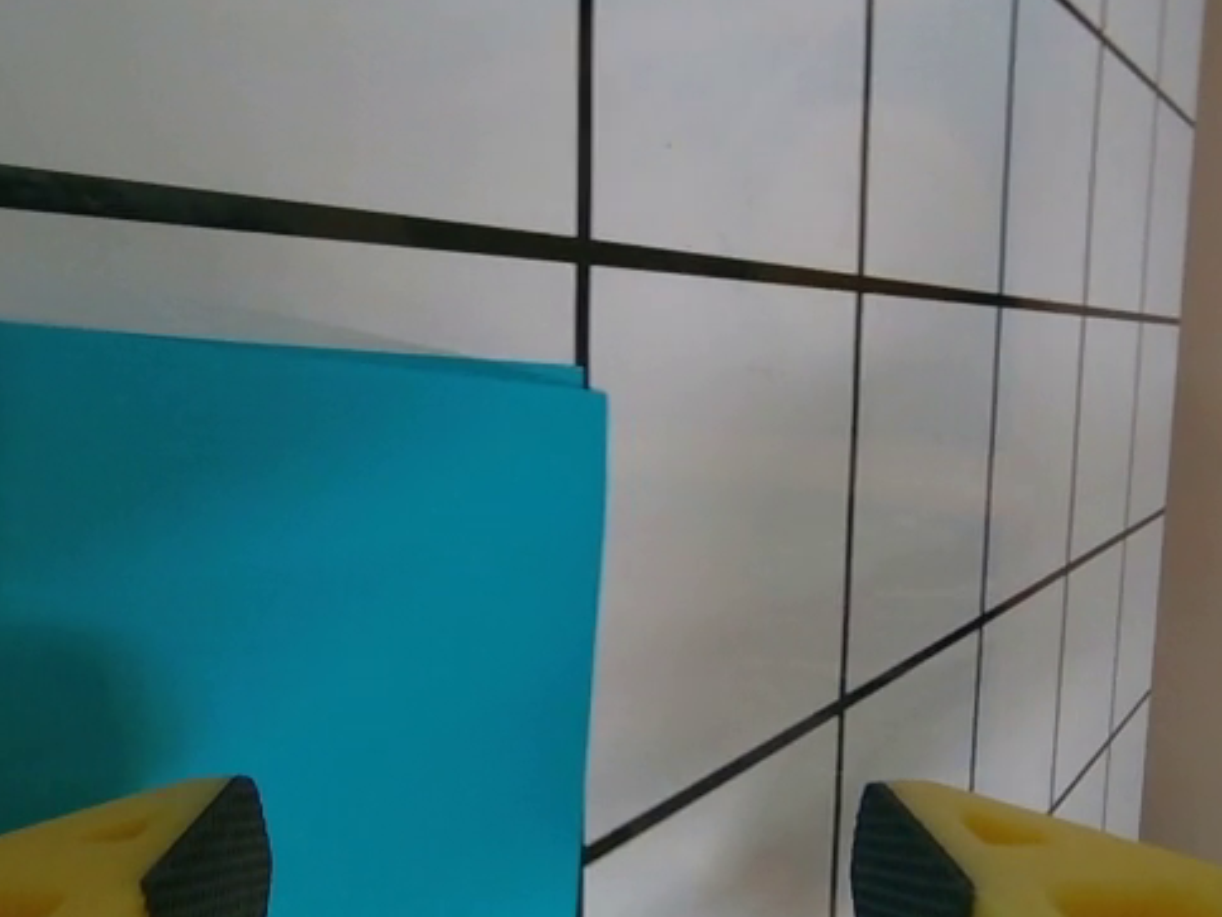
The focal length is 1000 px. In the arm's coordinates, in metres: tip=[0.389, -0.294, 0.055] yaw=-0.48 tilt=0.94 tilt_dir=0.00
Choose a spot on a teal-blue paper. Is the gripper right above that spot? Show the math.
Teal-blue paper: at (306, 569)
Going straight down, the gripper lands at: (301, 730)
Error right in the picture ≈ 0.000 m
Error up in the picture ≈ 0.019 m
Picture right, in the arm's axes = (cos(yaw), sin(yaw)) = (cos(-0.48), sin(-0.48)) = (0.887, -0.462)
Picture up, in the arm's axes = (-sin(yaw), cos(yaw)) = (0.462, 0.887)
Move = error right × picture right + error up × picture up = 0.000 × (0.887, -0.462) + 0.019 × (0.462, 0.887) = (0.009, 0.017) m
Goal = tip + move = (0.389, -0.294) + (0.009, 0.017) = (0.398, -0.277) m
Length of the move = √(0.009² + 0.017²) = 0.019 m
Lined up (within 0.02 m)? 0.019 < 0.02, so yes
